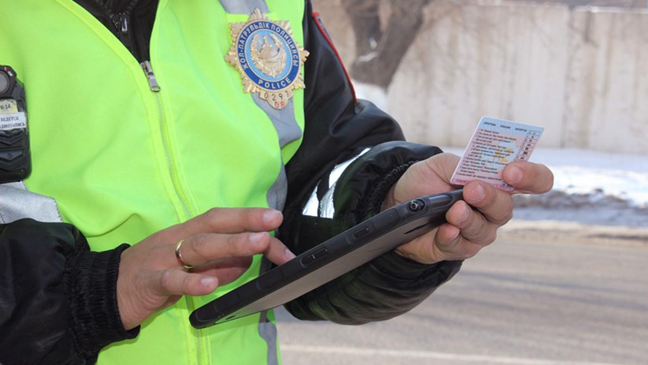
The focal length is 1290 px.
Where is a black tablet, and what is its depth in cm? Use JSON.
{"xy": [329, 260], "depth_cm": 102.0}
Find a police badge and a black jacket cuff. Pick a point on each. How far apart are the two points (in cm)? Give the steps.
Police badge: pixel (268, 57), depth ≈ 123.0 cm
Black jacket cuff: pixel (94, 299), depth ≈ 104.7 cm
Offset across the image ≈ 25.1 cm
Depth offset = 123.0 − 104.7 = 18.3 cm
Total distance = √(offset across the image² + depth offset²) = √(25.1² + 18.3²) = 31.1 cm
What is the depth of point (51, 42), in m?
1.088
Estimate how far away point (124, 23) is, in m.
1.125
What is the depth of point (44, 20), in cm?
109.3
